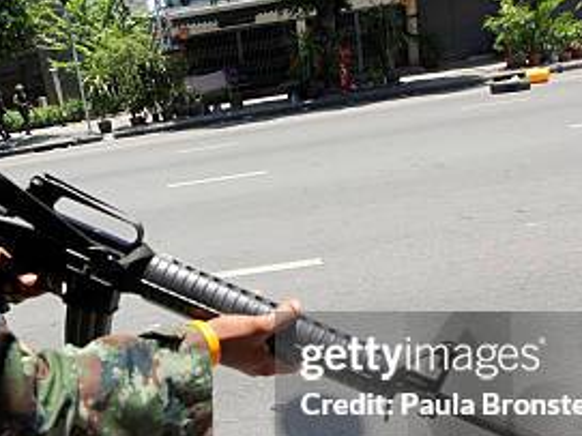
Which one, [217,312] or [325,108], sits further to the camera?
[325,108]

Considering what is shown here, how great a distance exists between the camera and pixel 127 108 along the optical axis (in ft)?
59.7

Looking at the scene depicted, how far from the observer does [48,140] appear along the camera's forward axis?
684 inches

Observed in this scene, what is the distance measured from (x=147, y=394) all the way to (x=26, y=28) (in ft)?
59.0

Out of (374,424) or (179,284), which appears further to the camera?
(374,424)

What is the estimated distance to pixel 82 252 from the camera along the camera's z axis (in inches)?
51.3

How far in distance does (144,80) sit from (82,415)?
17.6 meters

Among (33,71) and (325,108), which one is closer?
(325,108)

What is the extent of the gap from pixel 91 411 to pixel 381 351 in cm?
59

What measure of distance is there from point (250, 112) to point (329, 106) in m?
1.91

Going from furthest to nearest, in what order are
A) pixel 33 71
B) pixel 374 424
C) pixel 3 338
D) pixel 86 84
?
pixel 33 71 > pixel 86 84 > pixel 374 424 > pixel 3 338

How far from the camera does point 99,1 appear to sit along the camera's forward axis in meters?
20.3

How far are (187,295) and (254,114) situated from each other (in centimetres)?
1548

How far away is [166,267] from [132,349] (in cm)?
31

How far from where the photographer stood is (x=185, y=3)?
21519mm

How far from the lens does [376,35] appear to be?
785 inches

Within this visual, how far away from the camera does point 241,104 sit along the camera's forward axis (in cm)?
1886

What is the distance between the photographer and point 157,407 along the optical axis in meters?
1.03

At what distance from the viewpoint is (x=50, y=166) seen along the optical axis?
39.0 ft

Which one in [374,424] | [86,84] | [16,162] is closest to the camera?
[374,424]

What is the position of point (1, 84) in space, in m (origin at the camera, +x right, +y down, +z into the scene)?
(-10.54, -4.88, 25.50)

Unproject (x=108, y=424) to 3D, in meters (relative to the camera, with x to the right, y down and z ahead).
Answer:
(-0.25, 0.28, 0.98)

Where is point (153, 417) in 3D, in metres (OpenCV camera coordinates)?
(-0.20, 0.28, 1.02)
